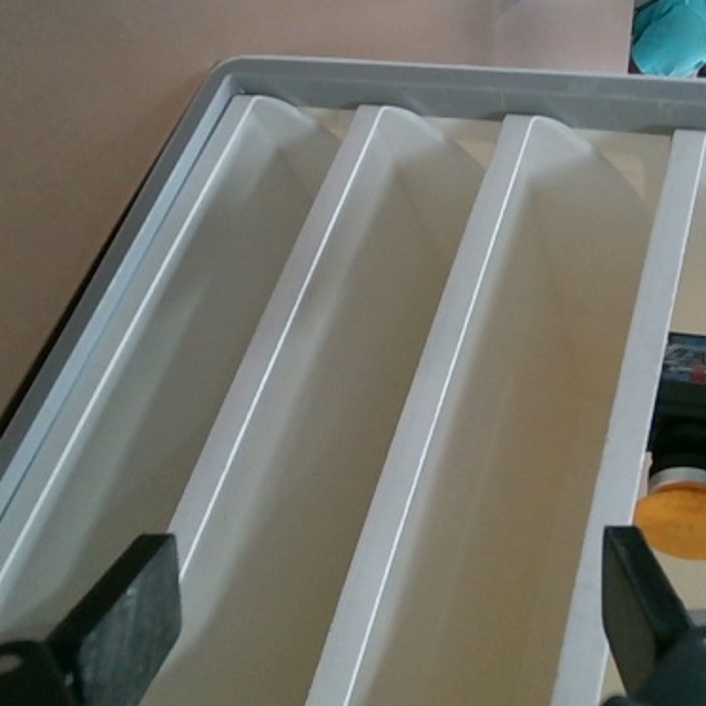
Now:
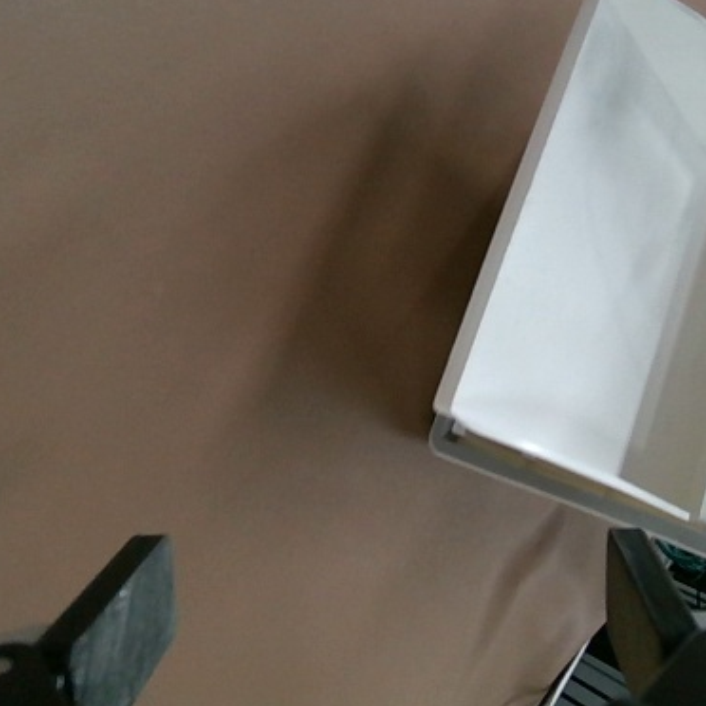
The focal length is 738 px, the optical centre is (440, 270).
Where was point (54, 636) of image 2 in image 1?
on the gripper
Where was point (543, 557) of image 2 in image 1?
out of view
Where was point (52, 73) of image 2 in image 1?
out of view
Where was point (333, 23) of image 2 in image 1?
out of view
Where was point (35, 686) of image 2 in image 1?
on the gripper
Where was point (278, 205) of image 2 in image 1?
out of view
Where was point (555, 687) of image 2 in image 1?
out of view
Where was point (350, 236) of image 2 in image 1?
out of view
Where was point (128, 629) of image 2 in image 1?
on the gripper
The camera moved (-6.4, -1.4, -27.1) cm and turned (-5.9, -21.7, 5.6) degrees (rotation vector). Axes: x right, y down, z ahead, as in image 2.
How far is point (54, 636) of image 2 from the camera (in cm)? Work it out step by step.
Match in image 1: it moves with the camera, so can't triangulate
Depth ≈ 11.5 cm
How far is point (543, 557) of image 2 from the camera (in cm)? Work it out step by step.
Match in image 1: out of view, so can't triangulate
Depth ≈ 73.6 cm
